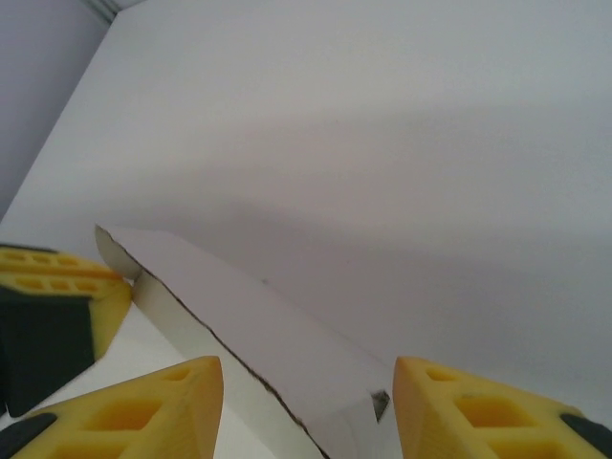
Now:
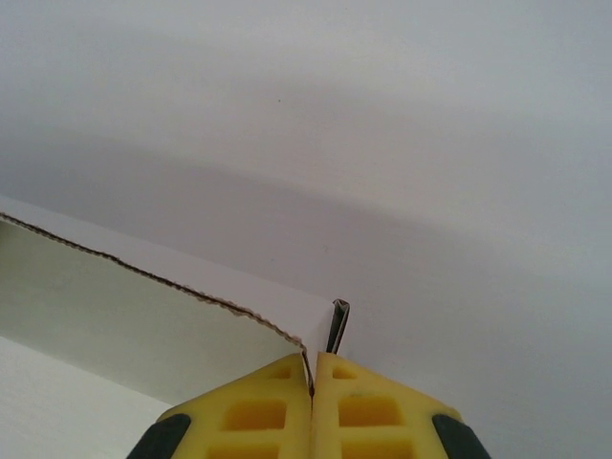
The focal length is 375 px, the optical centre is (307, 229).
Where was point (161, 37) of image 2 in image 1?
[245, 97]
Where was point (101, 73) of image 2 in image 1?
[209, 134]
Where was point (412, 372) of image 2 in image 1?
[466, 312]
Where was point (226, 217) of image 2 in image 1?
[304, 217]
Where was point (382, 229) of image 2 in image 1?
[427, 201]
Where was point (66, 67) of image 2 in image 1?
[187, 137]
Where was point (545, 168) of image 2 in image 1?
[577, 113]
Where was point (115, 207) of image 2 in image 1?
[228, 226]
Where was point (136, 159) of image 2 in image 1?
[238, 189]
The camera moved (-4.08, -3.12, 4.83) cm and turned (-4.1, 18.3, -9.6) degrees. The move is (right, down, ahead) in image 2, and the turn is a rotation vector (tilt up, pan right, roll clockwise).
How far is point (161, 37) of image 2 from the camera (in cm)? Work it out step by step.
In image 1: (245, 97)
Lens distortion: small
Corrected for the turn = (245, 97) rotated by (4.1, -18.3, 9.6) degrees = (137, 29)
Disparity in x = 137 - 161 = -24 px
Pixels from centre = 137 - 307 = -170 px
Depth = (focal length · move right - pixels from centre · move ahead) / disparity = (375 · (-4.08) - (-170) · 4.83) / (-24) = (-1530 - (-821.1)) / (-24) = -708.9 / (-24) = 29.5 cm
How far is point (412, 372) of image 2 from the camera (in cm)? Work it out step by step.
In image 1: (466, 312)
Lens distortion: small
Corrected for the turn = (466, 312) rotated by (4.1, -18.3, 9.6) degrees = (325, 293)
Disparity in x = 325 - 412 = -87 px
Pixels from centre = 325 - 307 = 18 px
Depth = (focal length · move right - pixels from centre · move ahead) / disparity = (375 · (-4.08) - 18 · 4.83) / (-87) = (-1530 - 86.94) / (-87) = -1616.94 / (-87) = 18.6 cm
